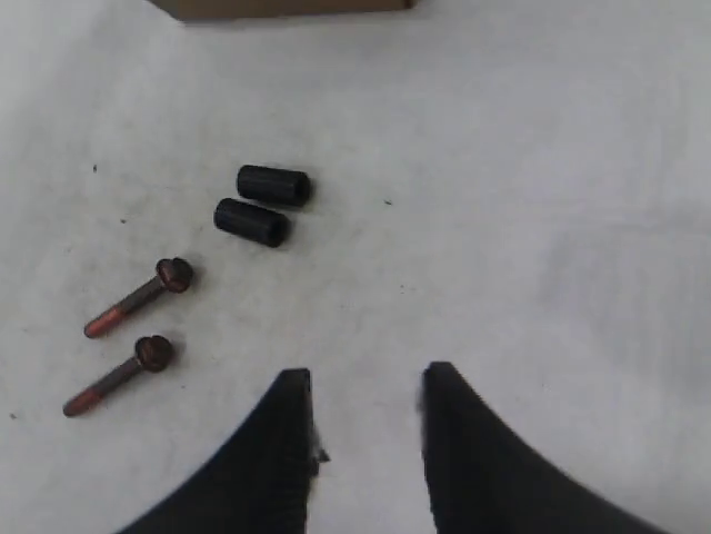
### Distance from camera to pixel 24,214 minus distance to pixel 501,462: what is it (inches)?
It's 11.4 inches deeper.

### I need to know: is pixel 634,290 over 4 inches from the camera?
Yes.

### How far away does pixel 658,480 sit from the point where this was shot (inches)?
It's 7.9 inches away.

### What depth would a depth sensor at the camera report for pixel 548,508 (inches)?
The depth is 2.7 inches.

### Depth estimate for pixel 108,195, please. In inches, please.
Around 13.4 inches.

